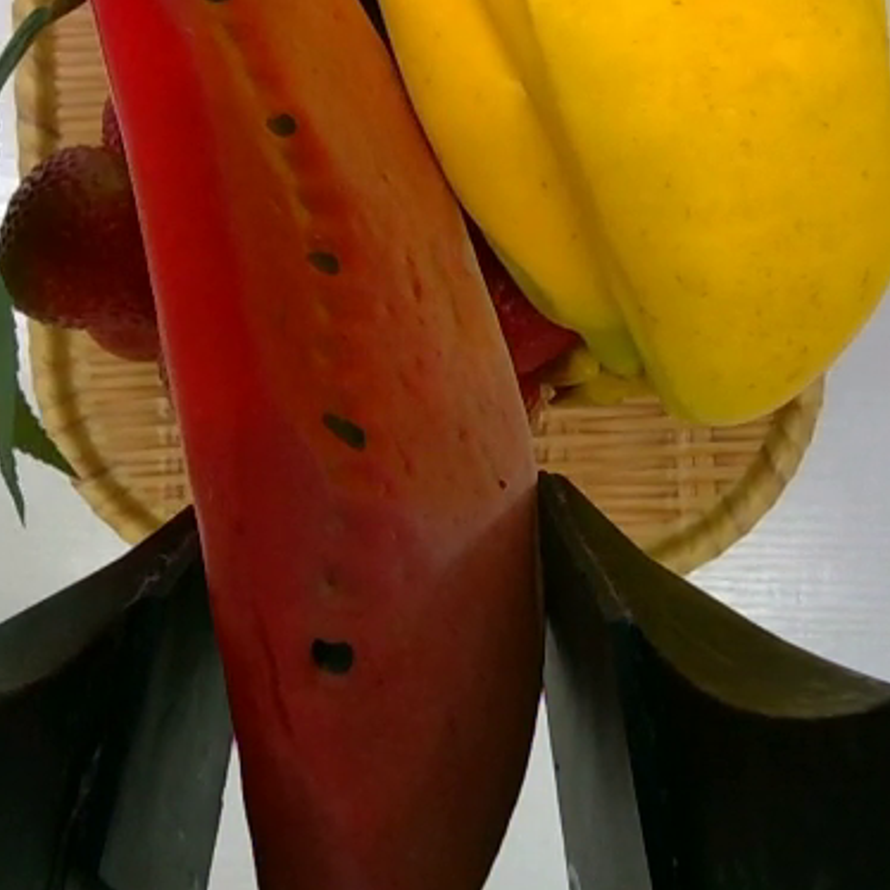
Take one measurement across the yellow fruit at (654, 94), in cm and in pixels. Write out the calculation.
Actual span ≈ 6.4 cm
Opposite edges: (426, 128), (887, 60)
Apparent span = √((887 − 426)² + (128 − 60)²) = 466 px
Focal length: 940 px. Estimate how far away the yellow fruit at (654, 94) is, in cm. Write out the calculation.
Distance from the camera = focal length × actual span ÷ apparent span = 940 × 6.4 ÷ 466 = 12.9 cm
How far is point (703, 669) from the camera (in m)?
0.074
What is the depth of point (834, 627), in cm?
25.4
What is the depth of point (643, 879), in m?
0.072
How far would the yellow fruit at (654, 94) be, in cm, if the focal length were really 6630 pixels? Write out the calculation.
Distance from the camera = focal length × actual span ÷ apparent span = 6630 × 6.4 ÷ 466 = 91.1 cm
